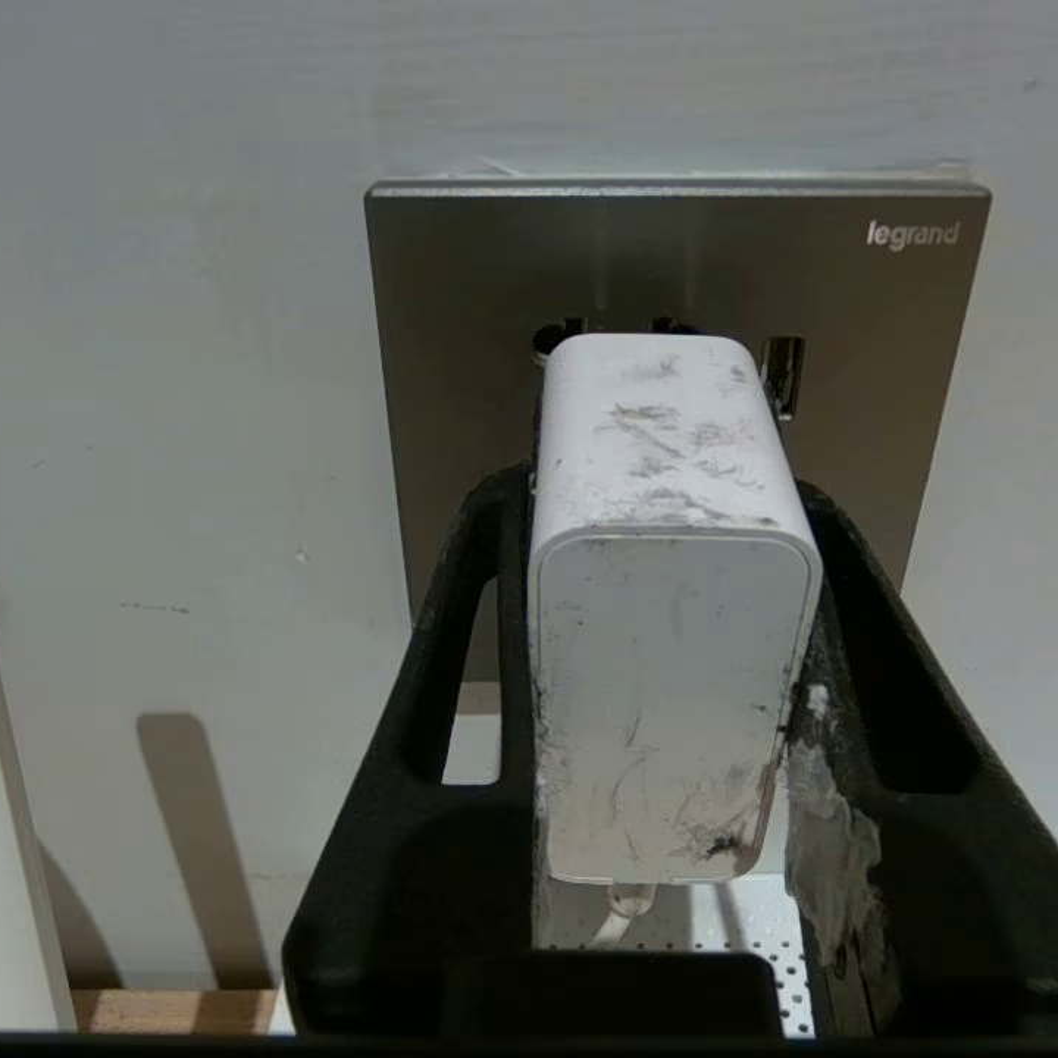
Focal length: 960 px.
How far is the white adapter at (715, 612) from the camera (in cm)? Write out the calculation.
Real span ≈ 3.0 cm
Endpoints: (528, 612), (816, 612)
Apparent span = 816 − 528 = 288 px
Distance from the camera = focal length × real span / apparent span = 960 × 3.0 / 288 = 10.0 cm
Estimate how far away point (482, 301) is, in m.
0.134
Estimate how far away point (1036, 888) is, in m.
0.070
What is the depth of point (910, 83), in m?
0.128
